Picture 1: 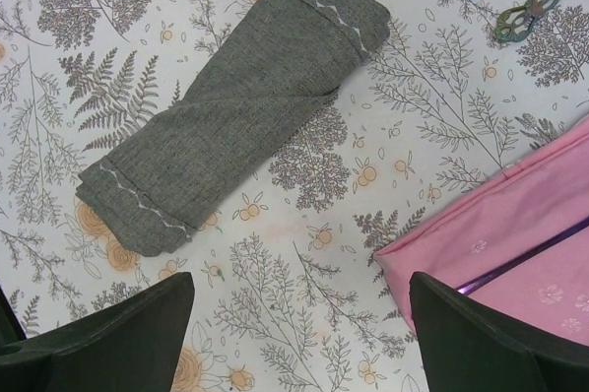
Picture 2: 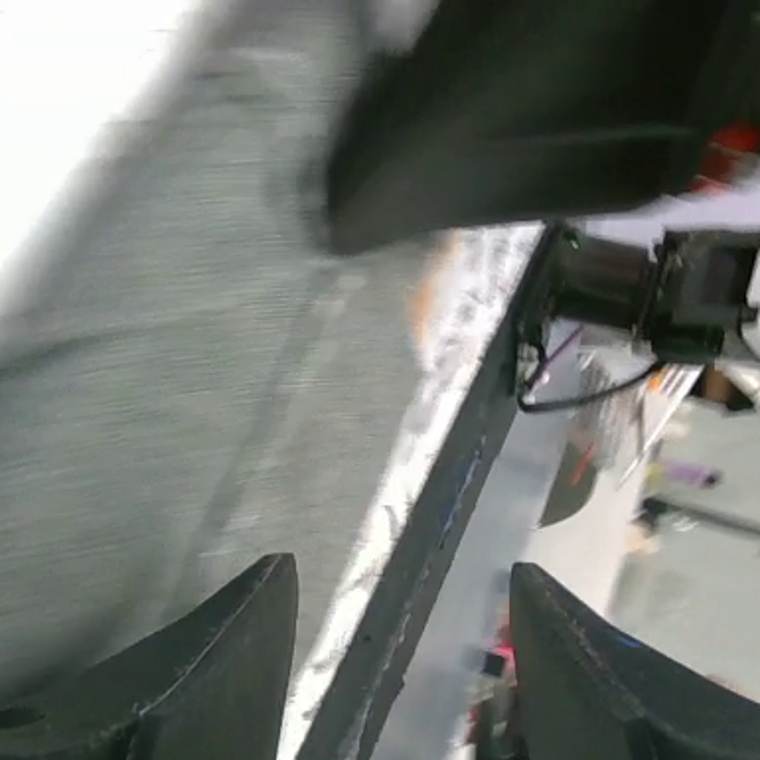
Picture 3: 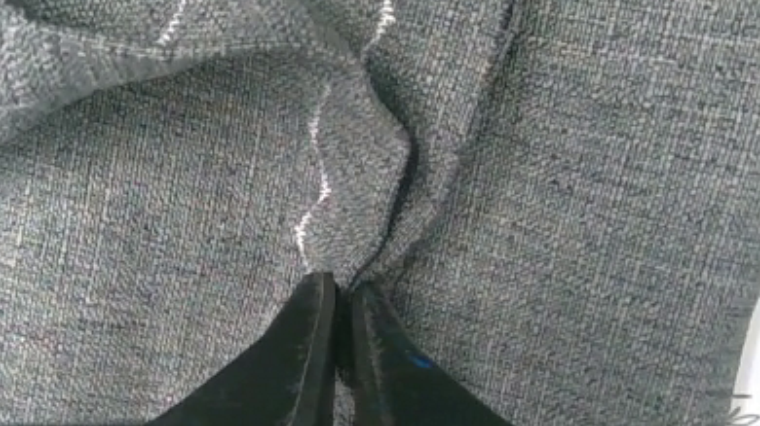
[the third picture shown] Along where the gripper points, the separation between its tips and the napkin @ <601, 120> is 0.018 m.
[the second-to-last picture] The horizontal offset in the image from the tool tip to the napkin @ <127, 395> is 0.045 m to the left.
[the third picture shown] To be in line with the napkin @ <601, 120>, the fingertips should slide 0.046 m to the right.
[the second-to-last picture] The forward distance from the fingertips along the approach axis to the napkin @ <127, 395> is 0.010 m.
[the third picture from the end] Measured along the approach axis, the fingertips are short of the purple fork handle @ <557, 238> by 0.095 m.
